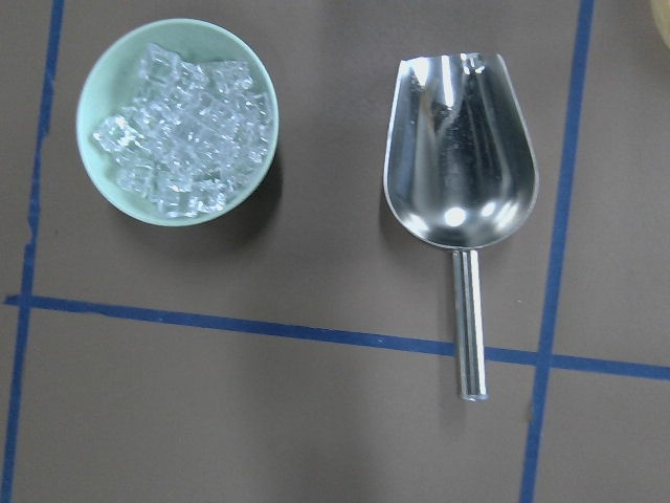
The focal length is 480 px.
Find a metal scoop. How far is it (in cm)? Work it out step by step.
Position in the image: (459, 170)
Edge pixels: (460, 55), (460, 394)
Apparent span = 394 - 55 = 339 px
Real span ≈ 24.5 cm
Distance from the camera = focal length · real span / apparent span = 480 · 24.5 / 339 = 34.7 cm
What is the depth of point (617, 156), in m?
0.349
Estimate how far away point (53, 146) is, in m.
0.383
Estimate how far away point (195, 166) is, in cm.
34.6
